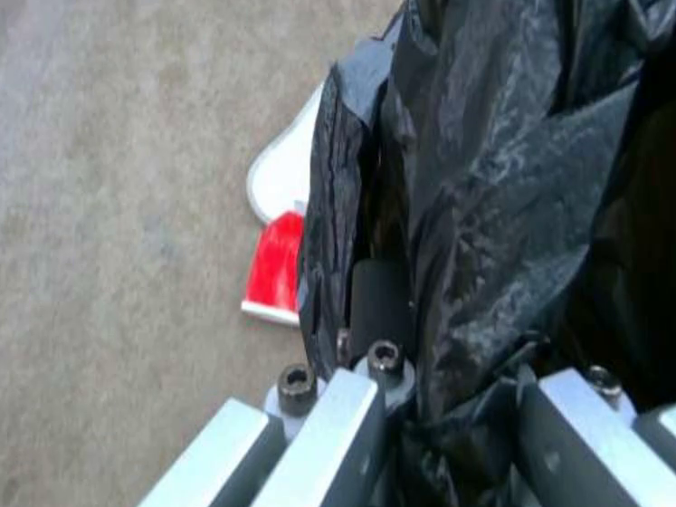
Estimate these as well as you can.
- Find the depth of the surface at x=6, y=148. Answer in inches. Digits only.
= 24.0
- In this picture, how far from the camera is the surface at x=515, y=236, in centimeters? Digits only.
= 8.2
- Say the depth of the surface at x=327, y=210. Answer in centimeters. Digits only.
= 13.0
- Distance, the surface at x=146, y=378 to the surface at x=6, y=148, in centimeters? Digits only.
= 34.1
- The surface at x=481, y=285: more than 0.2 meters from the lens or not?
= No.
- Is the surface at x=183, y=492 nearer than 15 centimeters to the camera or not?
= Yes.
